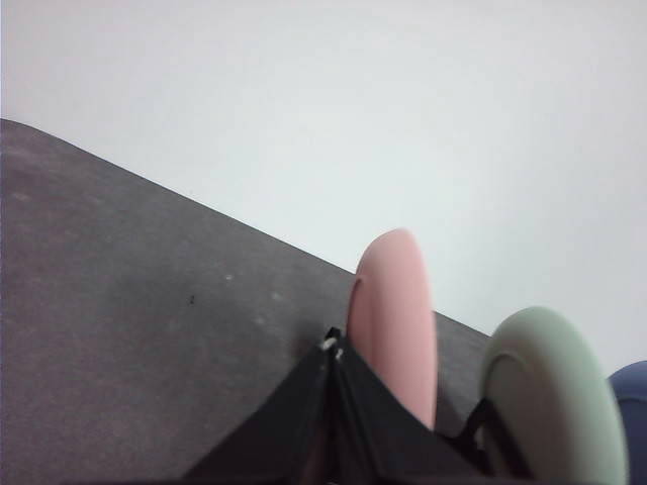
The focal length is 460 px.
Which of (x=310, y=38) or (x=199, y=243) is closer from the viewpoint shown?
(x=199, y=243)

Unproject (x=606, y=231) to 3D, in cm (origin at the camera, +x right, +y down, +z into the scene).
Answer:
(47.0, -2.0, 79.0)

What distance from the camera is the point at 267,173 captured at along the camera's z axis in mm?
722

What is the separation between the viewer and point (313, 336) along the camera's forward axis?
54.1 centimetres

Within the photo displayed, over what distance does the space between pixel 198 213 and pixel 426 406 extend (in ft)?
1.703

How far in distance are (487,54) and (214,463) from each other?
0.716 meters

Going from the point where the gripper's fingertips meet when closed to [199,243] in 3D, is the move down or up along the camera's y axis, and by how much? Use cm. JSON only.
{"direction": "up", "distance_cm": 3.0}

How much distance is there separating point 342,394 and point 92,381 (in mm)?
296

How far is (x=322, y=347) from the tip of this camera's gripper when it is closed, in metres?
0.006

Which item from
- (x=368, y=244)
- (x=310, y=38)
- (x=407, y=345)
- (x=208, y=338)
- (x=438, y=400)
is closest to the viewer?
(x=407, y=345)

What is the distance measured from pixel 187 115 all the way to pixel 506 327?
529 mm

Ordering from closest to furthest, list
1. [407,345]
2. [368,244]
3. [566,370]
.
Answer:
1. [407,345]
2. [566,370]
3. [368,244]

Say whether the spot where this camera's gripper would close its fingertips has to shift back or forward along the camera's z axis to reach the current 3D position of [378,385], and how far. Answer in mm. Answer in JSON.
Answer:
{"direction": "back", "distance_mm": 27}

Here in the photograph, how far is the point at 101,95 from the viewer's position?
66.6 cm

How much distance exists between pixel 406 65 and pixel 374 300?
0.476 meters

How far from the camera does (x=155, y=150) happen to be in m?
0.699

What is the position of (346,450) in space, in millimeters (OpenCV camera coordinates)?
(3, 45, 101)

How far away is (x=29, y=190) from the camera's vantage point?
512 mm

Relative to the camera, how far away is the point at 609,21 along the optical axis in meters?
0.661

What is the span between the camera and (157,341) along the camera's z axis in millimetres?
400

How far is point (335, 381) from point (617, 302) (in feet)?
2.982

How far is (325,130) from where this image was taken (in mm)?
701

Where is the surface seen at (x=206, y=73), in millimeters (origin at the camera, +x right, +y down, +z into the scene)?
(-178, -244, 661)

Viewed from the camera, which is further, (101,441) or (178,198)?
(178,198)

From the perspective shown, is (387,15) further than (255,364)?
Yes

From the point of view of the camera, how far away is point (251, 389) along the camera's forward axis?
405 mm

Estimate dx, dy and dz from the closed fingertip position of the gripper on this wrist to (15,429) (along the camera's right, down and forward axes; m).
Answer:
(-0.187, 0.080, 0.147)
